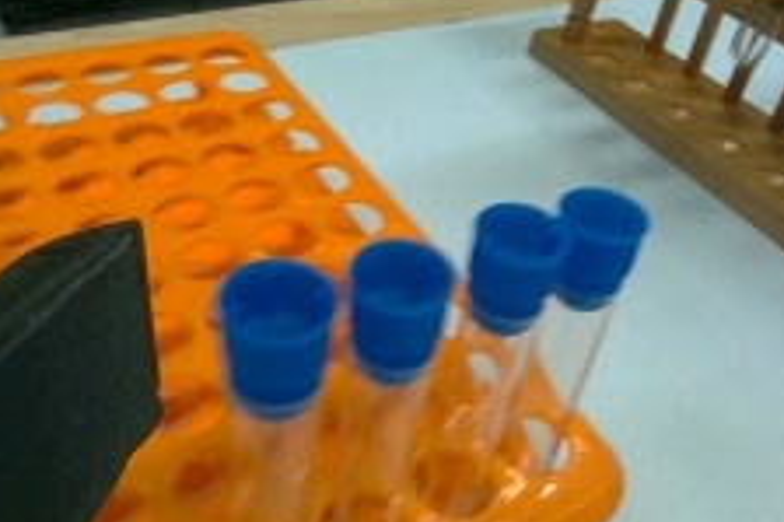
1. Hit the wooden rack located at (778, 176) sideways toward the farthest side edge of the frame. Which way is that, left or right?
Left.
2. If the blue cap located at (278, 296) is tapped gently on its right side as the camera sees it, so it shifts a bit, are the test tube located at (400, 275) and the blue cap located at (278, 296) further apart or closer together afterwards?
Further apart.
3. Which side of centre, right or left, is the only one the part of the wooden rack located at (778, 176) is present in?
Right.
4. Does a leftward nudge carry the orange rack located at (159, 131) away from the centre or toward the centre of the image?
Away from the centre.
